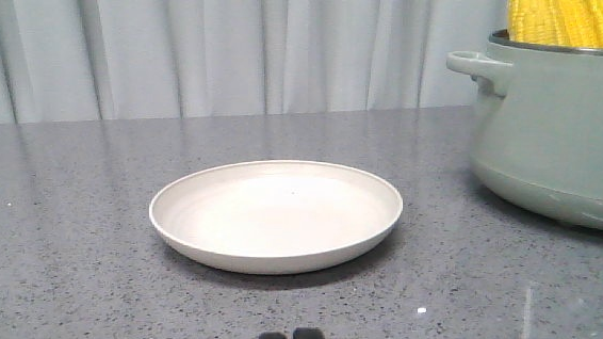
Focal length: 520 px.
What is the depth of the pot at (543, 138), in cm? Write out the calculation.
Actual size ≈ 12.2 cm
Endpoints: (543, 46), (543, 213)
Size in the image = 213 − 46 = 167 px
Depth = focal length × actual size / size in the image = 520 × 12.2 / 167 = 38.0 cm
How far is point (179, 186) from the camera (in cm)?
45.0
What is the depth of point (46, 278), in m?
0.365
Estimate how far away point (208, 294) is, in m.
0.340
